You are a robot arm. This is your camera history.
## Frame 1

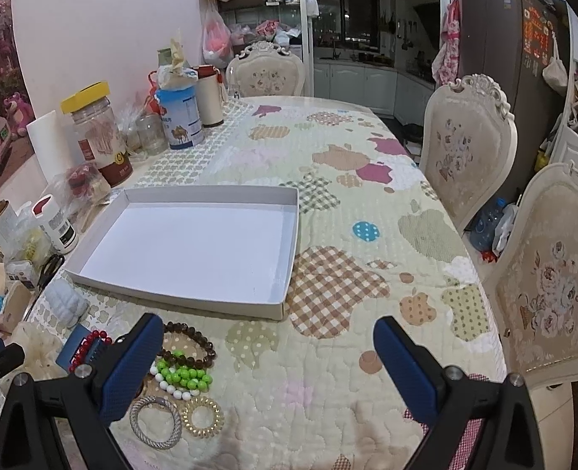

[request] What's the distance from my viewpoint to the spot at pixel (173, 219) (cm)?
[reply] About 39.1cm
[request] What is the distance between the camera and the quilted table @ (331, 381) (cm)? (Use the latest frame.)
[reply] About 21.8cm
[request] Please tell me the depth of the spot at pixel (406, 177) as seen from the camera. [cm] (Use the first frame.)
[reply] About 48.1cm
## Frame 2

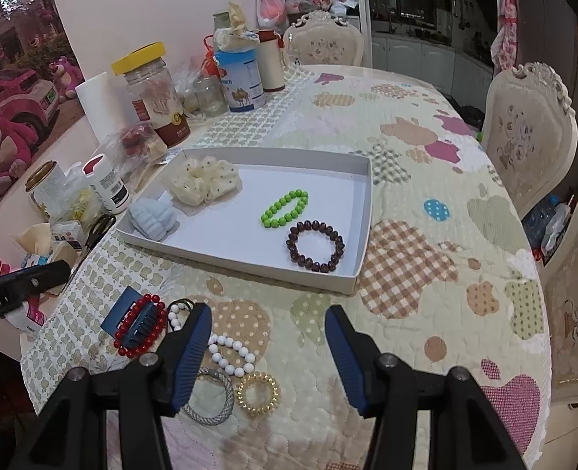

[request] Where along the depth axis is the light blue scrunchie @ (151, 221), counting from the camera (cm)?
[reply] About 31.1cm
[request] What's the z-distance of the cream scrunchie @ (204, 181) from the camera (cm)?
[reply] About 35.7cm
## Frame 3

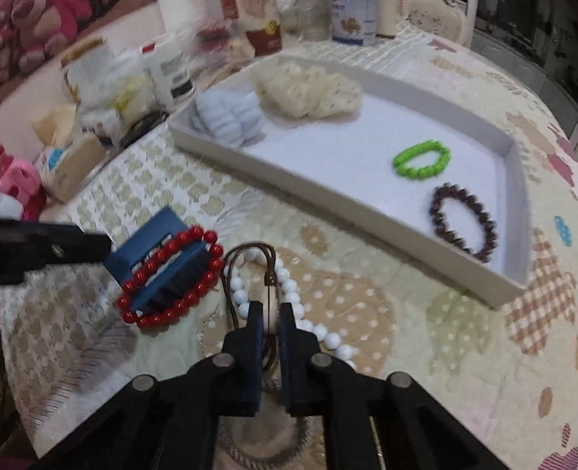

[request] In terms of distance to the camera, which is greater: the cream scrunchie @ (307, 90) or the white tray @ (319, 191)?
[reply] The cream scrunchie
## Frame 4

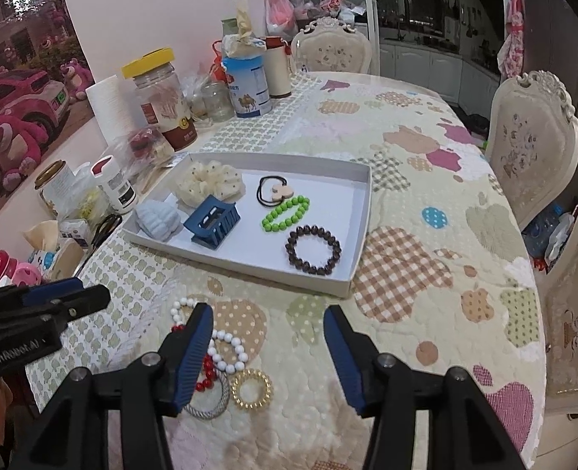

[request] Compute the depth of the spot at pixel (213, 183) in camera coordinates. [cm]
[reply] About 37.4cm
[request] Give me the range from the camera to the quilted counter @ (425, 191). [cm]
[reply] About 36.2cm
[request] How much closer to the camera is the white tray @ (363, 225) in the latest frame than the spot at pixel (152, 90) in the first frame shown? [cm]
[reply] 41.8cm
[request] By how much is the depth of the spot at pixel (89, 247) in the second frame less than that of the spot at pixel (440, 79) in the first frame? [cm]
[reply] 107.3cm
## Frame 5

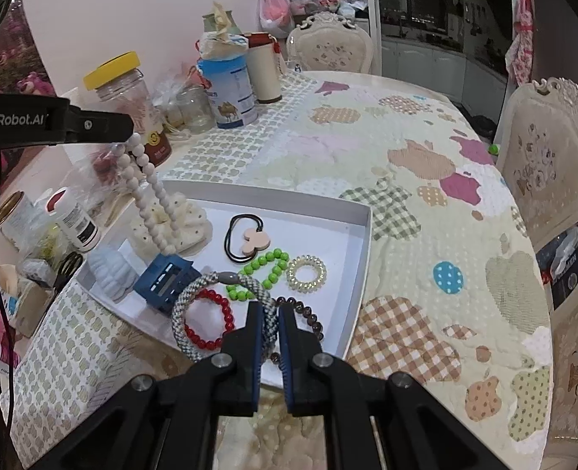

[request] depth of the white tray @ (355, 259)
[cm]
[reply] About 27.5cm
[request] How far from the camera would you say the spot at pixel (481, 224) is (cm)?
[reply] About 28.7cm
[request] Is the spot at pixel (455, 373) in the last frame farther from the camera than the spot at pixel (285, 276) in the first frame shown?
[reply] No
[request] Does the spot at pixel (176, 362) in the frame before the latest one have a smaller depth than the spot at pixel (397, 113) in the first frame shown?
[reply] Yes
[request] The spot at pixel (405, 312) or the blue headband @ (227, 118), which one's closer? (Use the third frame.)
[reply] The spot at pixel (405, 312)
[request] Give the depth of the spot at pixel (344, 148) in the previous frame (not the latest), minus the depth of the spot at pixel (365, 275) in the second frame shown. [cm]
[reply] 19.4cm
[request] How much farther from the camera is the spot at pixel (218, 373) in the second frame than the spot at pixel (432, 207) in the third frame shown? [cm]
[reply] 3.2cm
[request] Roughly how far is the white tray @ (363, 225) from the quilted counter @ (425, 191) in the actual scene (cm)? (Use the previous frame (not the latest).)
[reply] About 15.5cm
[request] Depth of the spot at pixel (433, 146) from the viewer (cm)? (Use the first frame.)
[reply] About 84.6cm
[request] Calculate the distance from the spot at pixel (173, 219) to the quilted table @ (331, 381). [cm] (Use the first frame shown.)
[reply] About 33.4cm
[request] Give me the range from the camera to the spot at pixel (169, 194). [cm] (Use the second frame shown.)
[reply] About 40.0cm
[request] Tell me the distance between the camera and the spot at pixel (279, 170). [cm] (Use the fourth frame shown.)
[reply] About 42.1cm
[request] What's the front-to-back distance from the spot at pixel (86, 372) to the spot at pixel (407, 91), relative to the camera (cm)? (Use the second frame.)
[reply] About 57.3cm
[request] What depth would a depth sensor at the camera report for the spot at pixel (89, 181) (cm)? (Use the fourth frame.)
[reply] About 37.4cm
